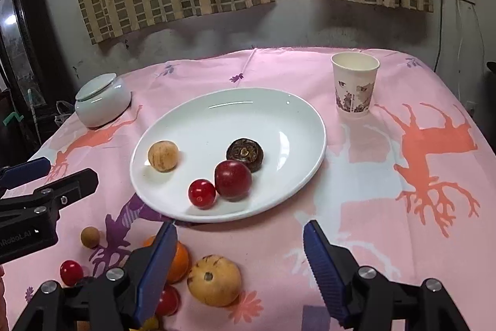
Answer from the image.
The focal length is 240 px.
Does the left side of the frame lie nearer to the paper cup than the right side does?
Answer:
no
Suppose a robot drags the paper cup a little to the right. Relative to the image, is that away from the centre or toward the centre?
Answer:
away from the centre
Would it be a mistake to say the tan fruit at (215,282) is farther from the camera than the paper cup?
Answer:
yes
